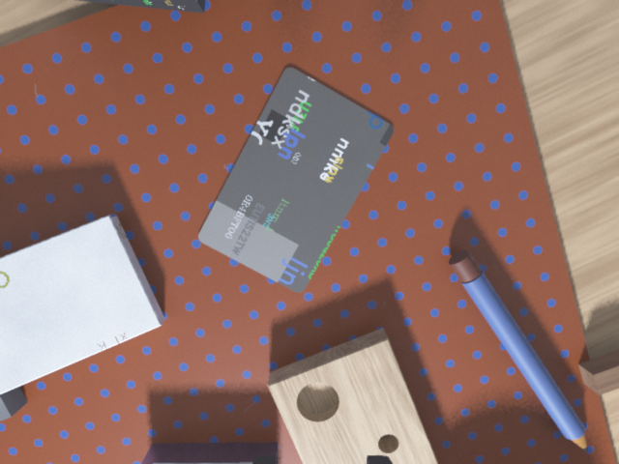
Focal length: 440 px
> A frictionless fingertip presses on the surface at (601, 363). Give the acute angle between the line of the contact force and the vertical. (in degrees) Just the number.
90
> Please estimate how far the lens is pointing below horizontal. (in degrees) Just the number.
81
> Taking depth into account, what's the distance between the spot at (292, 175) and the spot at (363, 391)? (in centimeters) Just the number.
10
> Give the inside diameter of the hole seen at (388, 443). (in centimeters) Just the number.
1
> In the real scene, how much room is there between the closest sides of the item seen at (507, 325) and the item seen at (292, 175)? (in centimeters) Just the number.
5
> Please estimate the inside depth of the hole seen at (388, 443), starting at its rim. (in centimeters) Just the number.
1
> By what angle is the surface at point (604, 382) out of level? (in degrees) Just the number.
0
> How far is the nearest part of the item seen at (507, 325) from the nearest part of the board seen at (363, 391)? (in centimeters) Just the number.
4
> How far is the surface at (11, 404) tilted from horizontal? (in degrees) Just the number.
89
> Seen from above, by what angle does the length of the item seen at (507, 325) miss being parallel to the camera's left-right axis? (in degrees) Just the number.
55
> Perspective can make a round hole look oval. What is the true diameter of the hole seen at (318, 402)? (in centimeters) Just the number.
2
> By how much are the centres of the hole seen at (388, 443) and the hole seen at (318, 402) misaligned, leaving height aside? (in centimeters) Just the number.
4
